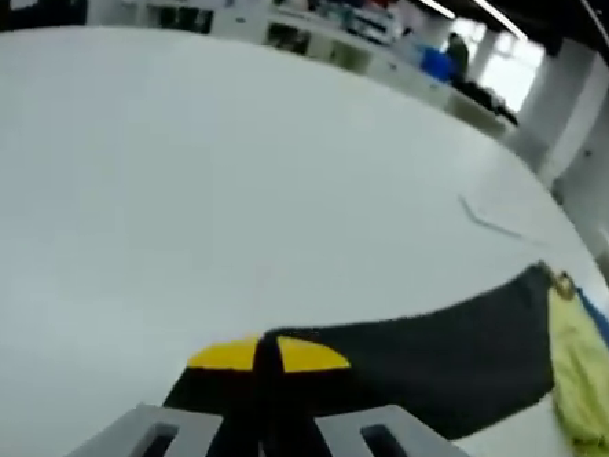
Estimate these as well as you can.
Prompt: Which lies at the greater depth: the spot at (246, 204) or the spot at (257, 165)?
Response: Probably the spot at (257, 165).

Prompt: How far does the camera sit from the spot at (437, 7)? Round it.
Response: About 433 cm.

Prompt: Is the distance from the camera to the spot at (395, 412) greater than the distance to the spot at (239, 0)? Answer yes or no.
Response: no

